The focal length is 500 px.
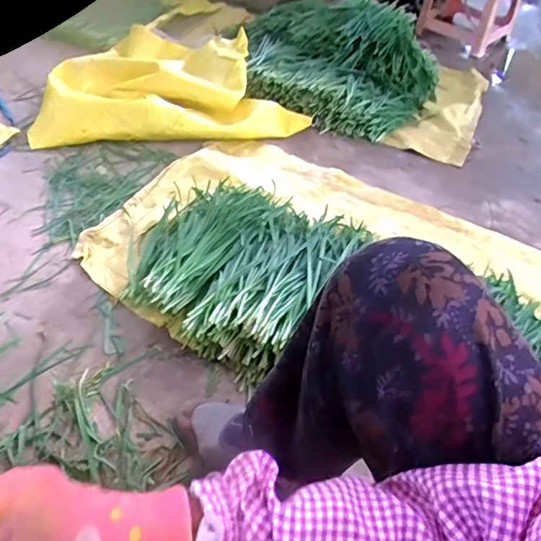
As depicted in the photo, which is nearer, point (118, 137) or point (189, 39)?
point (118, 137)

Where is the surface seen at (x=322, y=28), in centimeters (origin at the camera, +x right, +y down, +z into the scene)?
(14.1, -65.1, 135.7)

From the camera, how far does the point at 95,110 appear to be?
1.116m

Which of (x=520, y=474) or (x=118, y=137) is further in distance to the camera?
(x=118, y=137)

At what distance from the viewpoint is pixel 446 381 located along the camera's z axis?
1.056ft

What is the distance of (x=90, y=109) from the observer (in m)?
1.120

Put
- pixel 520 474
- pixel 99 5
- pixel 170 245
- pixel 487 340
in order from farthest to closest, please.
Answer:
pixel 99 5
pixel 170 245
pixel 487 340
pixel 520 474

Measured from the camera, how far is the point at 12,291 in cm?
87.1

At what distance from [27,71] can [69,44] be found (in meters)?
0.195

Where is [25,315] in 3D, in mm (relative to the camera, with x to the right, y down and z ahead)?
(-409, 75, 841)

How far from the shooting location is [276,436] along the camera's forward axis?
22.25 inches

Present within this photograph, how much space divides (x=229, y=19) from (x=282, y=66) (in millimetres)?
410

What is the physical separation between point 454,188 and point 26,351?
3.112 feet

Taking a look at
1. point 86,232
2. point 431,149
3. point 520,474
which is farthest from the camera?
point 431,149

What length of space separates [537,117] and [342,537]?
139.5cm

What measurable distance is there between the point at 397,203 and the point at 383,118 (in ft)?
0.850

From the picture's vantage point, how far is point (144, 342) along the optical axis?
83.4 centimetres

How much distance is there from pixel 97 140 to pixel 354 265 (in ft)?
3.167

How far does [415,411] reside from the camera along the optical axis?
335 millimetres

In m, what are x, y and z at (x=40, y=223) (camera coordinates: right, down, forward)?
(-0.454, -0.092, 0.994)

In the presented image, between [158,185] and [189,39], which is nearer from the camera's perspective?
[158,185]

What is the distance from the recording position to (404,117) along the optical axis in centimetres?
131.9

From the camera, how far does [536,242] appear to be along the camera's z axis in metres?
1.093
